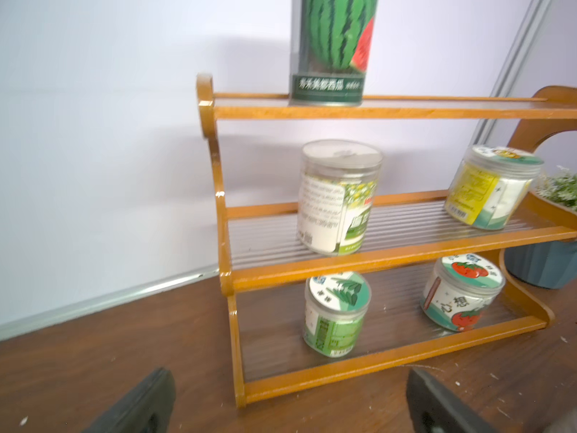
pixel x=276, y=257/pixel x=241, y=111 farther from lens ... Pixel x=276, y=257.
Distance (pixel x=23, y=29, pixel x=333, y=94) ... 327 mm.
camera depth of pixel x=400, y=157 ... 597 mm.
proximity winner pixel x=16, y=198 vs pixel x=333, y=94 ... Pixel x=333, y=94.
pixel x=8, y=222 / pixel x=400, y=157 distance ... 711 mm.
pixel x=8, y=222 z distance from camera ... 321 mm.
